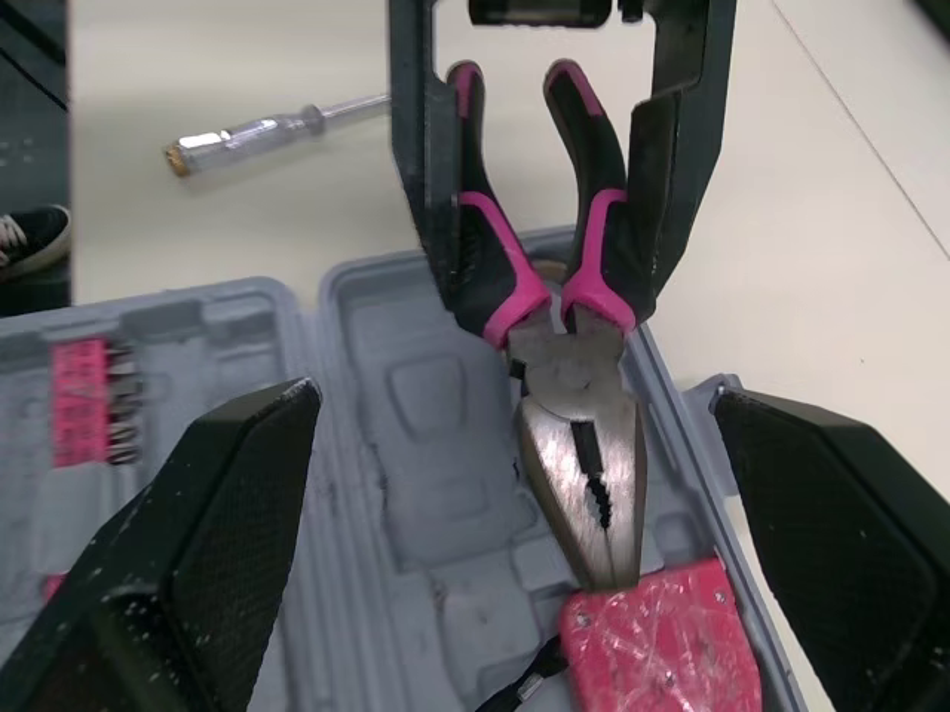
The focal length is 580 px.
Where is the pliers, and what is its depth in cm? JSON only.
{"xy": [579, 423], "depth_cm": 11.6}
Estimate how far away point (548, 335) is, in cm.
12.6
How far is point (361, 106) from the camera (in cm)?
28.4
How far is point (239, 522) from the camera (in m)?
0.068
